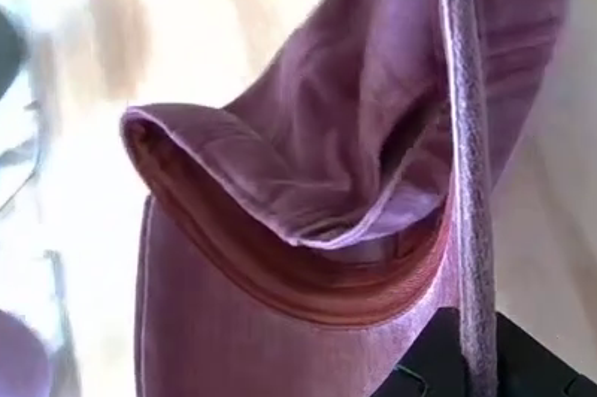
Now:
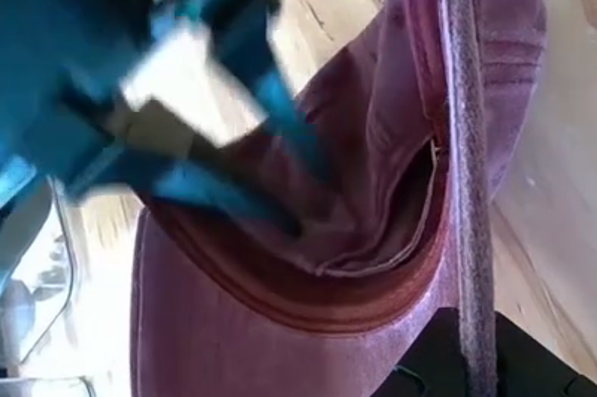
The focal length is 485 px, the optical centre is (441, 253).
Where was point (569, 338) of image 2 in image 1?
[574, 250]
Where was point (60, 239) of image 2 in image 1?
[32, 106]
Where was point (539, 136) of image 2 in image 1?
[580, 38]
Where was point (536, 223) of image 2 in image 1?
[561, 132]
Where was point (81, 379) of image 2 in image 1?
[47, 253]
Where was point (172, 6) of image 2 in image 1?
moved
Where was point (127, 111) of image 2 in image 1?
moved
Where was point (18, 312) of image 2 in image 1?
out of view
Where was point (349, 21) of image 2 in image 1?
out of view
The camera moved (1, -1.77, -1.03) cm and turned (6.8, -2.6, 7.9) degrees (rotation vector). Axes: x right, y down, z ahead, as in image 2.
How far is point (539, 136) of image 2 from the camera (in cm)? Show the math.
Match in image 1: (580, 38)
Lens distortion: small
Without the rotation = (580, 38) rotated by (-6.8, 2.6, -7.9) degrees = (571, 84)
Shift in y = 84 − 136 = -52 px
Pixels from centre = 84 − 253 = -169 px
Depth = (focal length × move down − pixels from centre × move ahead) / shift = (485 × (-1.77) − (-169) × (-1.03)) / (-52) = (-858.45 − 174.07) / (-52) = -1032.52 / (-52) = 19.9 cm
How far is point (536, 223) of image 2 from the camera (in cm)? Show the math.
Match in image 1: (561, 132)
Lens distortion: small
Without the rotation = (561, 132) rotated by (-6.8, 2.6, -7.9) degrees = (568, 174)
Shift in y = 174 − 223 = -49 px
Pixels from centre = 174 − 253 = -79 px
Depth = (focal length × move down − pixels from centre × move ahead) / shift = (485 × (-1.77) − (-79) × (-1.03)) / (-49) = (-858.45 − 81.37) / (-49) = -939.82 / (-49) = 19.2 cm
